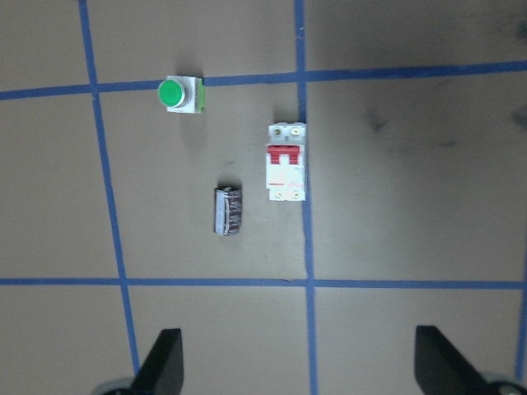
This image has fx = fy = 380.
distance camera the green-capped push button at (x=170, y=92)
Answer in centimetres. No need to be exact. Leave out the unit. 36
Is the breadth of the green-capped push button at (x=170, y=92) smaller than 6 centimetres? yes
